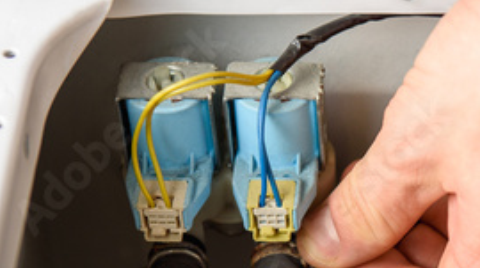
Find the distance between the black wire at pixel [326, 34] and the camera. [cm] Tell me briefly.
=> About 55.4 cm from the camera.
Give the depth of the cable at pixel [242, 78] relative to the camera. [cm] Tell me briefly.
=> Close to 54.9 cm.
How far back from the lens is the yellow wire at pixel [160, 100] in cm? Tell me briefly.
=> Looks like 54.3 cm.
